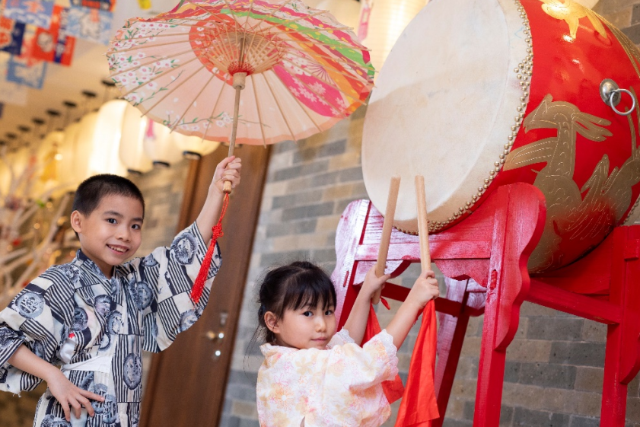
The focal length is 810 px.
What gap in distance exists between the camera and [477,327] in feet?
8.76

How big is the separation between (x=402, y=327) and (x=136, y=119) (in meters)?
3.40

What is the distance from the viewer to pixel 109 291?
5.84 feet

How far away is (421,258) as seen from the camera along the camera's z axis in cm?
160

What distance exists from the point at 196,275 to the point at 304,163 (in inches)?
79.0

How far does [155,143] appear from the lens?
175 inches

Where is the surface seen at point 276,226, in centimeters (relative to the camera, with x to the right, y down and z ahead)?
(-21, 6, 393)

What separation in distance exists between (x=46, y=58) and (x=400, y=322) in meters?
3.57

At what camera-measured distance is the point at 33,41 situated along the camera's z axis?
4.54 meters

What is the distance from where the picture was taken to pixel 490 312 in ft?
5.02

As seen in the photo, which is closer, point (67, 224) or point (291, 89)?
point (291, 89)

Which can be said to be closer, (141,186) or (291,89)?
(291,89)

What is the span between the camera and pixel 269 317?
1.72m

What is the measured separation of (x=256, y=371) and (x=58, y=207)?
4344mm

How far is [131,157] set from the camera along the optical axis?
474cm

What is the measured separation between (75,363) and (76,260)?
0.23 m

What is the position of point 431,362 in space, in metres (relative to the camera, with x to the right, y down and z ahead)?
(0.21, 0.29, 1.57)

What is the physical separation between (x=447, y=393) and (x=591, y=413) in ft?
1.33

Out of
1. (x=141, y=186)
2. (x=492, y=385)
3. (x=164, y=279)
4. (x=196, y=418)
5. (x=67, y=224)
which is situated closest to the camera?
(x=492, y=385)

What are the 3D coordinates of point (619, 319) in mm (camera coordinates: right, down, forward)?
(640, 226, 1740)

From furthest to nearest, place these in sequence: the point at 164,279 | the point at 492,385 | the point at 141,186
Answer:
the point at 141,186 → the point at 164,279 → the point at 492,385

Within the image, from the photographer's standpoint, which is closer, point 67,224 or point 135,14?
point 135,14

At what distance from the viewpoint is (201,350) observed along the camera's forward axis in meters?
4.15
